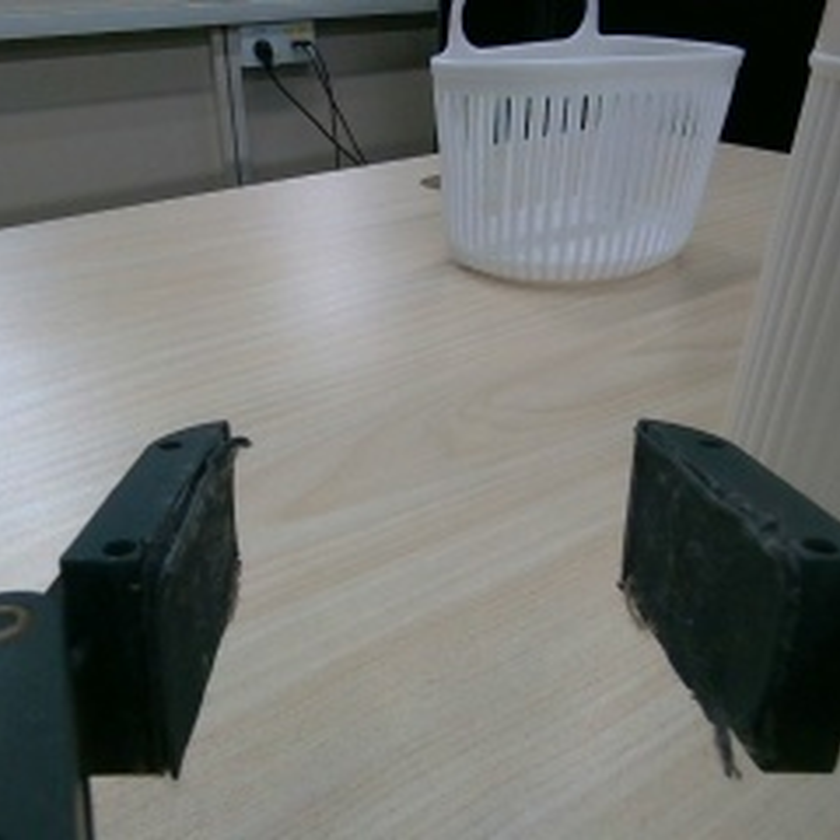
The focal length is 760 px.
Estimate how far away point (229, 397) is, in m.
0.270
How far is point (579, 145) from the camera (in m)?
0.316
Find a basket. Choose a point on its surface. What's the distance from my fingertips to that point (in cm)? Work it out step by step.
Where the fingertips would meet: at (435, 470), depth ≈ 11.4 cm
Basket: at (579, 117), depth ≈ 31.0 cm
Forward = object depth − fingertip depth = 31.0 − 11.4 = 19.6 cm
Right of the fingertips ≈ 7.6 cm
Down from the fingertips ≈ -13.2 cm
Total distance = √(forward² + right² + down²) = √(19.6² + 7.6² + (-13.2)²) = 24.8 cm
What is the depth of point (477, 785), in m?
0.142
